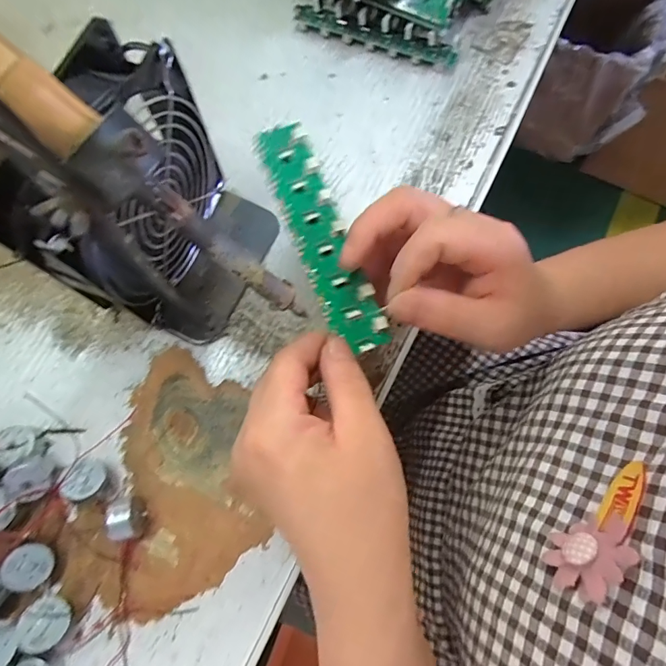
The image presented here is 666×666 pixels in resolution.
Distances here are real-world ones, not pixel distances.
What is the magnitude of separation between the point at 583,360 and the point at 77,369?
31.6cm

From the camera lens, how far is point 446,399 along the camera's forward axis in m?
0.420

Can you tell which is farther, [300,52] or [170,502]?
[300,52]

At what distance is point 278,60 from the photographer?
1.138 ft

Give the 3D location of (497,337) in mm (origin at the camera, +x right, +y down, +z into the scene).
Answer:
(86, 2, 221)

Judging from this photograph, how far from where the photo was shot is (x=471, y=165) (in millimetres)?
324

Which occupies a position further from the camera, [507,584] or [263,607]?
[263,607]

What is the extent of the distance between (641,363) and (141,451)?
28.9 centimetres

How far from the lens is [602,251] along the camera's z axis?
30.5 cm

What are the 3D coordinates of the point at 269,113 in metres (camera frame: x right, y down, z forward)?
(-0.051, -0.176, 0.341)

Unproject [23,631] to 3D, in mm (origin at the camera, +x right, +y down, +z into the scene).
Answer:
(-162, 157, 223)

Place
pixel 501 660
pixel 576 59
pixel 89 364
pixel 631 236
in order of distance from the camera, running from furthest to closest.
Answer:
pixel 576 59 > pixel 631 236 > pixel 89 364 > pixel 501 660

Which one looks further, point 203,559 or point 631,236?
point 631,236

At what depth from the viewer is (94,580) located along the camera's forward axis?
249 mm

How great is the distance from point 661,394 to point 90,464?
31.1 centimetres

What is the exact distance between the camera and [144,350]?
285 mm

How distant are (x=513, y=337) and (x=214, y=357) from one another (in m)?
0.186

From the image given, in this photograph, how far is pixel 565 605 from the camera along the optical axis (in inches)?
6.99

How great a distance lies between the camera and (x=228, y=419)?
275mm

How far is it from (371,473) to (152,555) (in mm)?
165

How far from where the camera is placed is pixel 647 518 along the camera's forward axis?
0.173 m

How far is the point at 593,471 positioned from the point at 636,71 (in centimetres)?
95.9

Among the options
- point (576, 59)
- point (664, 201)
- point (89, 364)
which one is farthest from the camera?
point (664, 201)
